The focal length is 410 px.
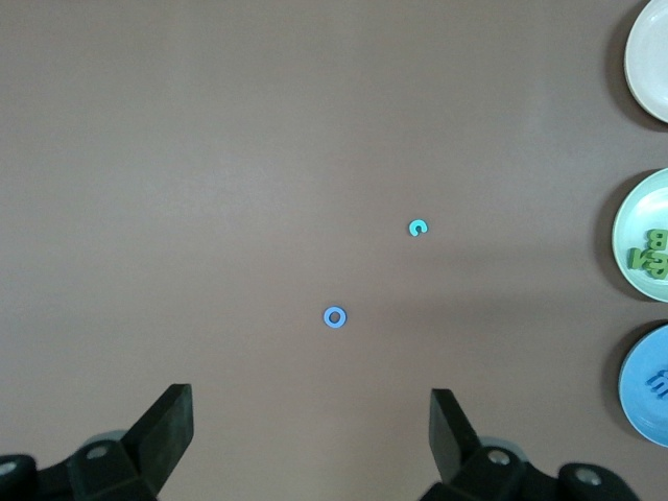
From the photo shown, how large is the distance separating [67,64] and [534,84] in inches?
27.15

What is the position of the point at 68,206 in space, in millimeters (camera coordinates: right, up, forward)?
(-414, 75, 617)

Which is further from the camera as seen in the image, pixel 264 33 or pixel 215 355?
pixel 215 355

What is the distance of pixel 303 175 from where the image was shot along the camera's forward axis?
603 millimetres

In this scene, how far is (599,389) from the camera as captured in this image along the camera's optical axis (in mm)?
619

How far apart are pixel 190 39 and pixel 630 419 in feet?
2.835

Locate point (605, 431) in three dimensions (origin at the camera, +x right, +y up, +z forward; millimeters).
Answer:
(419, -275, 625)

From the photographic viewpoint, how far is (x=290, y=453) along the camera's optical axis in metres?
0.642

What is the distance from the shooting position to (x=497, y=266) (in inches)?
23.89

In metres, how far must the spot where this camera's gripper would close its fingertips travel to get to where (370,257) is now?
0.455

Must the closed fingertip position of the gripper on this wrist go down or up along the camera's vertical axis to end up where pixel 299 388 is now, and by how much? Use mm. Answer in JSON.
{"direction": "down", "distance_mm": 147}

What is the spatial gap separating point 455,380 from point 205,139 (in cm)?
52.9

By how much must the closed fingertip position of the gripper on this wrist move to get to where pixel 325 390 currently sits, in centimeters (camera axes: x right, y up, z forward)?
(-0.9, -15.0, 46.7)

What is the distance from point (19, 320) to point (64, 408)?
6.19 inches

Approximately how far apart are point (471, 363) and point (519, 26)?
1.642ft

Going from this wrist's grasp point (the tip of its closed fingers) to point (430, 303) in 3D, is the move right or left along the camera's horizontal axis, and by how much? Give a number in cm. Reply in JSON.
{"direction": "right", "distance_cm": 15.2}

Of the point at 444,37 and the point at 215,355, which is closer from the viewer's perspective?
the point at 444,37

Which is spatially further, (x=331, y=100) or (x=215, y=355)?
(x=215, y=355)

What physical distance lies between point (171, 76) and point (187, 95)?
0.036 m

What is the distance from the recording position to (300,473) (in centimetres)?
64.5

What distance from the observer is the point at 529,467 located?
0.106 metres

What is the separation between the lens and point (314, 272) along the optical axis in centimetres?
61.6

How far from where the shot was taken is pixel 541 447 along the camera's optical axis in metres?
0.630

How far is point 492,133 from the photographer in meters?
0.590

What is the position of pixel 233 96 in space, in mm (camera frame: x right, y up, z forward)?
(-154, 234, 595)
